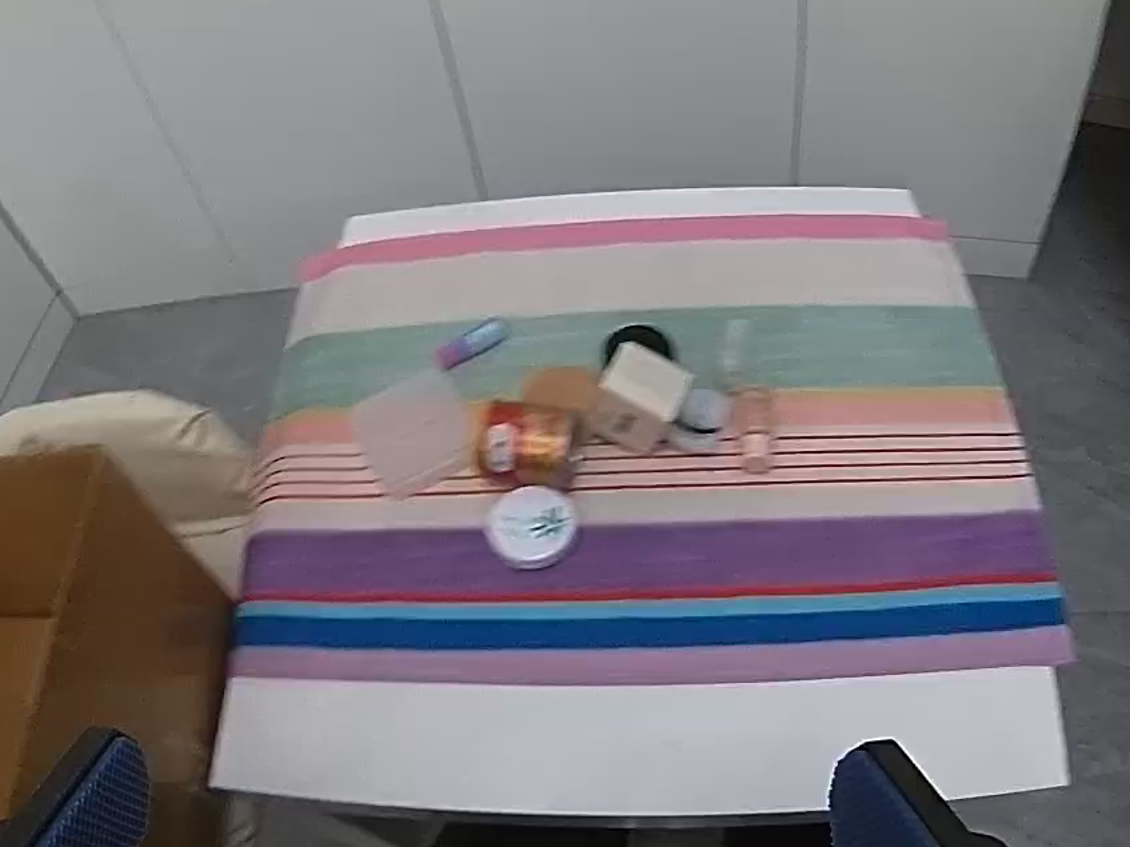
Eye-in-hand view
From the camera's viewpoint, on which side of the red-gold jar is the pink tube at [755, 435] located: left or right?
Right.
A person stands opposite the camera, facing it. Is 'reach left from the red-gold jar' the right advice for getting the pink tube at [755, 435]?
Yes.
